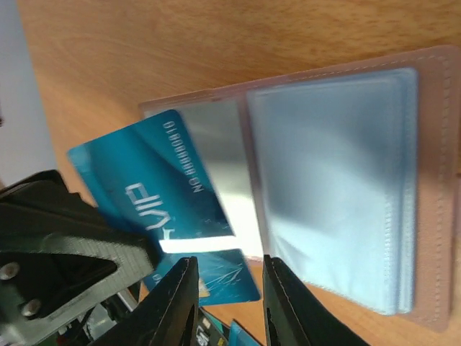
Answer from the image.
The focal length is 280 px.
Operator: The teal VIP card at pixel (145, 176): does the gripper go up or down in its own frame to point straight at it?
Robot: Up
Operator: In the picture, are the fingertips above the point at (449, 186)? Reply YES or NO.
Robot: NO
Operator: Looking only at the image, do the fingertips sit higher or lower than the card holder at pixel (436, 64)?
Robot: Lower
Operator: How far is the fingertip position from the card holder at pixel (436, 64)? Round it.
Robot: 4in
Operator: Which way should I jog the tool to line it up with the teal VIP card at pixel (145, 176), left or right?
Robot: Left
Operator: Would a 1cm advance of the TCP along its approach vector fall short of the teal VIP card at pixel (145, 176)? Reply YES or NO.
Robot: YES
